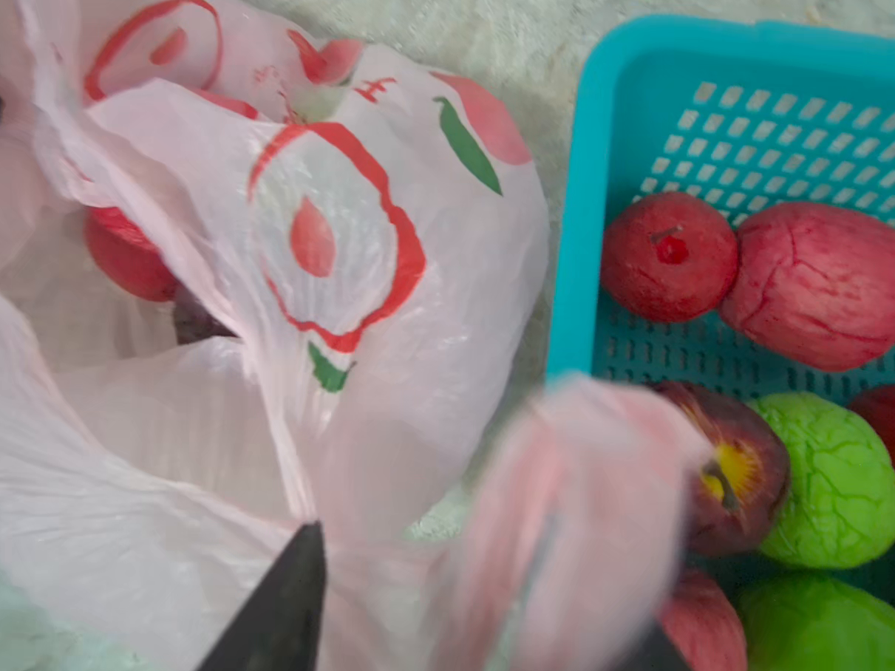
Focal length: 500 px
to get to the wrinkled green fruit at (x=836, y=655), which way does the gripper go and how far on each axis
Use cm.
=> 13.4 centimetres right, then 10.3 centimetres down, then 3.9 centimetres forward
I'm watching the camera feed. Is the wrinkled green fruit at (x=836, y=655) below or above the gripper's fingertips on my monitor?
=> below
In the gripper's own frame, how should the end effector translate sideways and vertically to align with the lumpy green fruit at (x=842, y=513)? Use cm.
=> 14.4 centimetres right, then 7.0 centimetres down
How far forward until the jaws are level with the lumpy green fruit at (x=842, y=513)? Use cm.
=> 6.7 centimetres
